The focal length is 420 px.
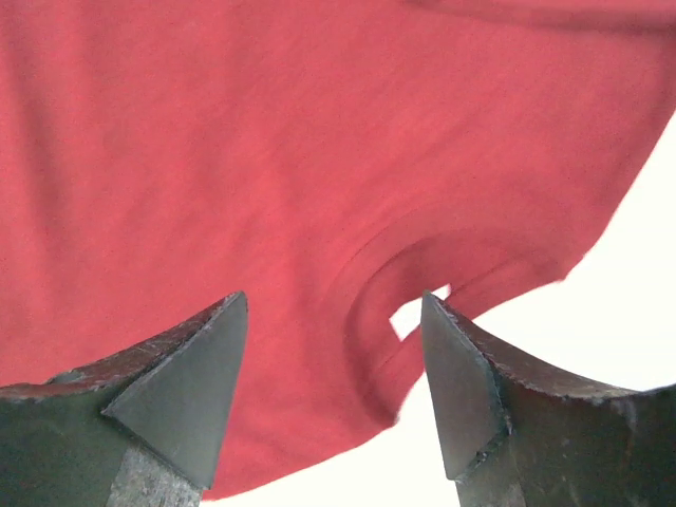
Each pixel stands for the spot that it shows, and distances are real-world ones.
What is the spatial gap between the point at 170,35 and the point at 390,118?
5.47 inches

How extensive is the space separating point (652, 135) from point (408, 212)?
15.1 centimetres

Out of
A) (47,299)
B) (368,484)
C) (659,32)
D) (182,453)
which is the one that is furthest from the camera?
(368,484)

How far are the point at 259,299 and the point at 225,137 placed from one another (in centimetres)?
10.8

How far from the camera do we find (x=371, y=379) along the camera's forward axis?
0.971ft

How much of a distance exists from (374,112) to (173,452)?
212mm

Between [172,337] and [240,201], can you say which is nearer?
[172,337]

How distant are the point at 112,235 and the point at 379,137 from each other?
0.19m

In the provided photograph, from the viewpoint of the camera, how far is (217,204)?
0.27 meters

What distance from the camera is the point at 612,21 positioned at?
9.09 inches

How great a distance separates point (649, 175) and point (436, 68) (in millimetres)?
146

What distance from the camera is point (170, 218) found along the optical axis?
0.27 metres

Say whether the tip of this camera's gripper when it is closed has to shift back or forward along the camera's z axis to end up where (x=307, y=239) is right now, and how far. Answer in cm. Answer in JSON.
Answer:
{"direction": "forward", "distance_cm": 12.2}

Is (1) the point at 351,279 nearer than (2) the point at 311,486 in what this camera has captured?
Yes

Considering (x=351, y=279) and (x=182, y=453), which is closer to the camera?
(x=182, y=453)

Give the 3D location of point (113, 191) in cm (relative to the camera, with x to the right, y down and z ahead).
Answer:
(-15.2, -3.9, 26.9)

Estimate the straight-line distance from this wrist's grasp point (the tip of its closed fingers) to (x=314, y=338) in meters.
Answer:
0.15

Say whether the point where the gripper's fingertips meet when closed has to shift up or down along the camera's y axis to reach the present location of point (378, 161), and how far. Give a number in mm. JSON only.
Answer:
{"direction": "up", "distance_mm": 74}

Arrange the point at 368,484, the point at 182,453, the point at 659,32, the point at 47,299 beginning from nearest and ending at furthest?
the point at 182,453 → the point at 659,32 → the point at 47,299 → the point at 368,484

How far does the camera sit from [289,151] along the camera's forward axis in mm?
258

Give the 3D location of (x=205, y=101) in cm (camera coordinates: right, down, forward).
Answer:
(-8.6, -9.1, 25.1)

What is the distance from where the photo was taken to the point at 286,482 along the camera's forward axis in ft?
1.06

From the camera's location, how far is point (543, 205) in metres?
0.26

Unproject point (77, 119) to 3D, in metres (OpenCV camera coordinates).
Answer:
(-0.168, -0.082, 0.257)

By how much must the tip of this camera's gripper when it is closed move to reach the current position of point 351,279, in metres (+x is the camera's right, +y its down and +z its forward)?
(0.009, 0.000, 0.128)

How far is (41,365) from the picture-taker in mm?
306

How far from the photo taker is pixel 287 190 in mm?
264
